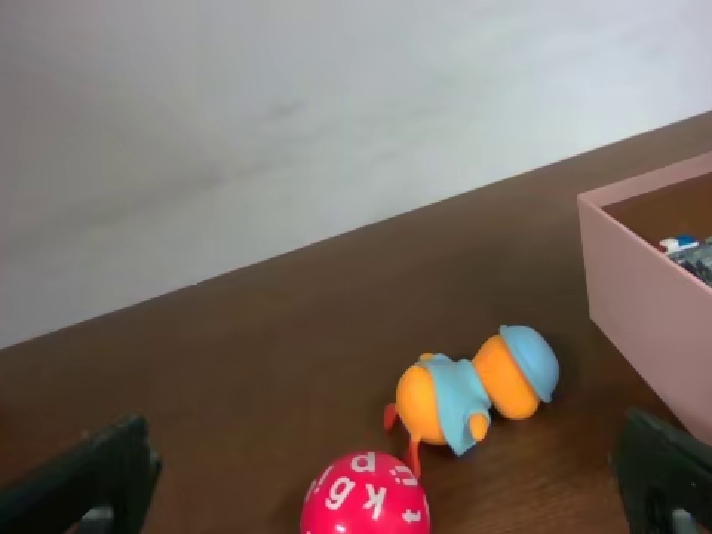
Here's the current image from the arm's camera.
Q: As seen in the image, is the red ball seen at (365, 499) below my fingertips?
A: Yes.
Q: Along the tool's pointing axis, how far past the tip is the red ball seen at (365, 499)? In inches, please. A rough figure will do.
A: 3 in ahead.
